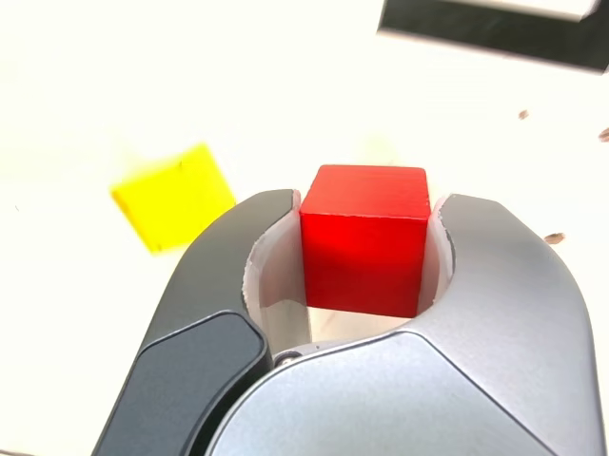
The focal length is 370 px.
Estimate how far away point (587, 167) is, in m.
0.175
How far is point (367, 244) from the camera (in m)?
0.109
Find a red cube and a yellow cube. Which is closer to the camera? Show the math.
Red cube: at (360, 239), depth ≈ 10.9 cm
Yellow cube: at (174, 199), depth ≈ 17.8 cm
Compare the depths: 10.9 < 17.8
Closer to the camera: red cube
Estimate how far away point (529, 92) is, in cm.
16.3
